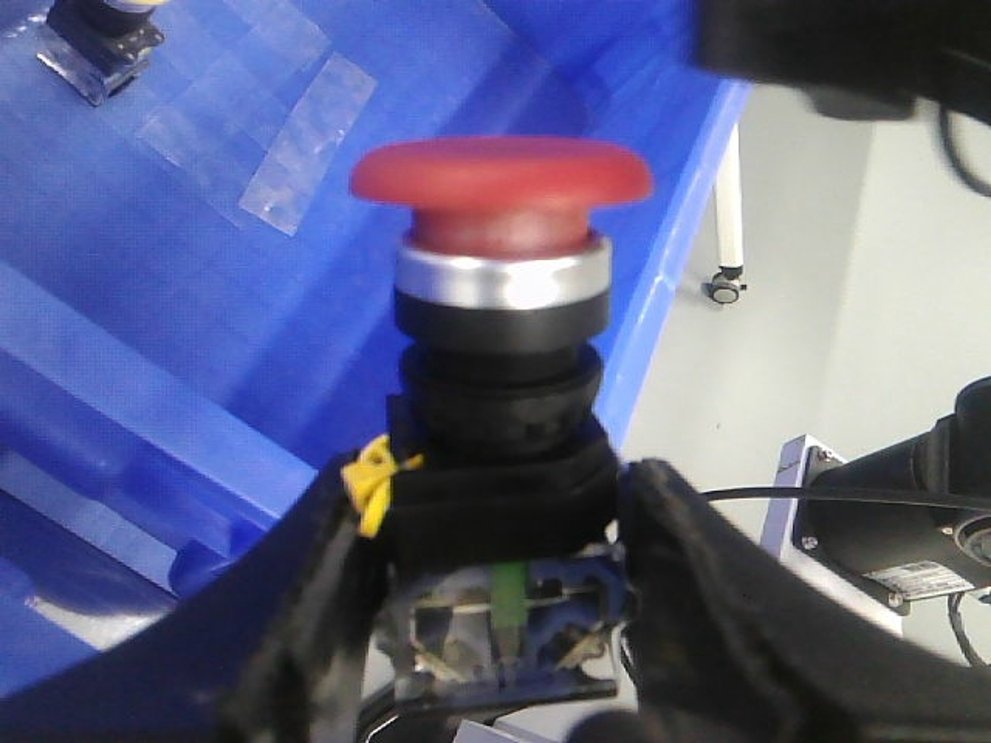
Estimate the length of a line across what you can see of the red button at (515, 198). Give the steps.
True span ≈ 3.8 cm
Edge pixels: (367, 198), (640, 198)
Apparent span = 640 - 367 = 273 px
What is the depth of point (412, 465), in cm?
10.9
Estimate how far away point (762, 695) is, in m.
0.071
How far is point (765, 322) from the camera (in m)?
1.715
